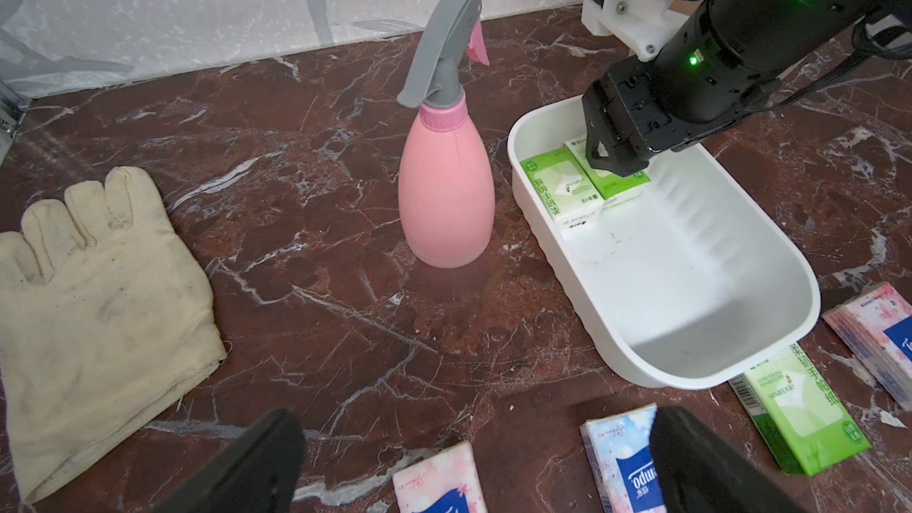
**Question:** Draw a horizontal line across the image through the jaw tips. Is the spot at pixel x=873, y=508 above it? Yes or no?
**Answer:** No

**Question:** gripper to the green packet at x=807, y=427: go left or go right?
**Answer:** Right

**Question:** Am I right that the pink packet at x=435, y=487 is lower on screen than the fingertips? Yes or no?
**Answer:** Yes

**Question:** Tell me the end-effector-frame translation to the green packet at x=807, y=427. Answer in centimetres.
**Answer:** Right 22.1 cm / down 14.0 cm / forward 9.6 cm

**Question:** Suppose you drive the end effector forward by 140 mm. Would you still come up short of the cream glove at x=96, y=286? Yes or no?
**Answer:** Yes

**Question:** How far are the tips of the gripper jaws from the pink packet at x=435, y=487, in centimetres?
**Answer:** Around 16.8 cm

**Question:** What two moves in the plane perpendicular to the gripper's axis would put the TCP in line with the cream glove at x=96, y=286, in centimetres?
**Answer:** Left 32.0 cm / down 10.2 cm

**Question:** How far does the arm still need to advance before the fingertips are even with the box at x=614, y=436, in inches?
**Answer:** Around 3.6 in

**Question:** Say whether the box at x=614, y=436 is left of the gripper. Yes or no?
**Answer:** No

